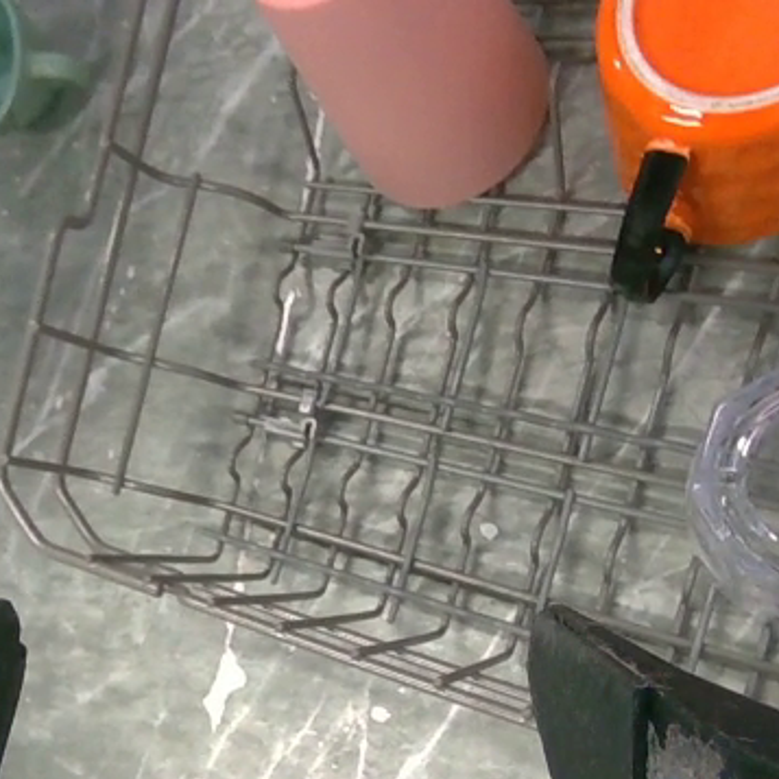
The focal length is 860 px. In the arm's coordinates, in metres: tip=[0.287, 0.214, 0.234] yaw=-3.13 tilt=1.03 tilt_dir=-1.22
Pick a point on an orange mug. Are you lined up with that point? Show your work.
Orange mug: pixel (742, 103)
Where the gripper would land if it went straight down: (567, 592)
Offset right in the picture ≈ 0.071 m
Offset up in the picture ≈ 0.141 m
Picture right, in the arm's axes = (cos(yaw), sin(yaw)) = (cos(-3.13), sin(-3.13)) = (-1.000, -0.012)
Picture up, in the arm's axes = (-sin(yaw), cos(yaw)) = (0.012, -1.000)
Move = offset right · picture right + offset up · picture up = 0.071 · (-1.000, -0.012) + 0.141 · (0.012, -1.000) = (-0.069, -0.142) m
Target = tip + move = (0.287, 0.214) + (-0.069, -0.142) = (0.218, 0.072) m
Distance to move = √((-0.069)² + (-0.142)²) = 0.158 m
Lined up (within 0.02 m)? 0.158 ≥ 0.02, so no
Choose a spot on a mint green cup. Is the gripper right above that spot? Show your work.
Mint green cup: pixel (16, 81)
Where the gripper would land if it went straight down: (567, 592)
Offset right in the picture ≈ -0.253 m
Offset up in the picture ≈ 0.253 m
Picture right, in the arm's axes = (cos(yaw), sin(yaw)) = (cos(-3.13), sin(-3.13)) = (-1.000, -0.012)
Picture up, in the arm's axes = (-sin(yaw), cos(yaw)) = (0.012, -1.000)
Move = offset right · picture right + offset up · picture up = -0.253 · (-1.000, -0.012) + 0.253 · (0.012, -1.000) = (0.256, -0.250) m
Target = tip + move = (0.287, 0.214) + (0.256, -0.250) = (0.543, -0.036) m
Distance to move = √(0.256² + (-0.250)²) = 0.358 m
Lined up (within 0.02 m)? 0.358 ≥ 0.02, so no
